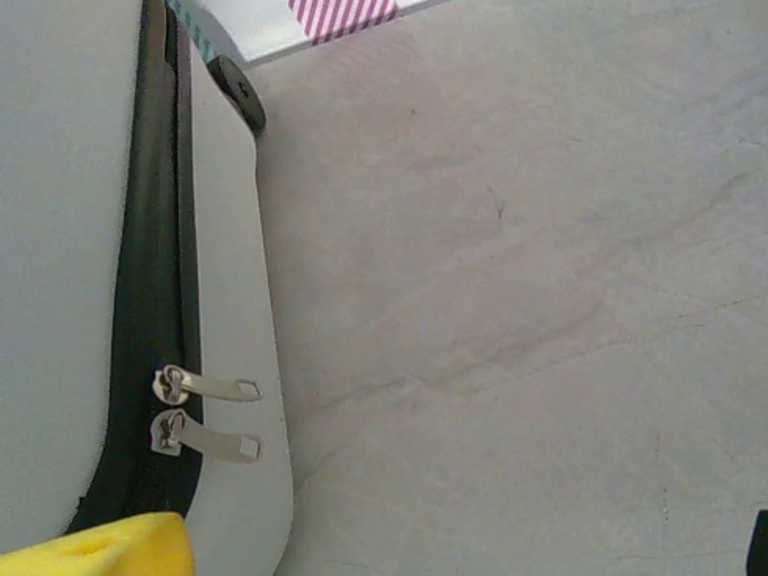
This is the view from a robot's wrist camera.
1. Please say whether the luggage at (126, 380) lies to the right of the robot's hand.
No.
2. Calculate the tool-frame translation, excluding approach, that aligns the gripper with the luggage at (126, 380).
Left 0.108 m and down 0.033 m.
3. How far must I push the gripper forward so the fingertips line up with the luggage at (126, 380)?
0.096 m.
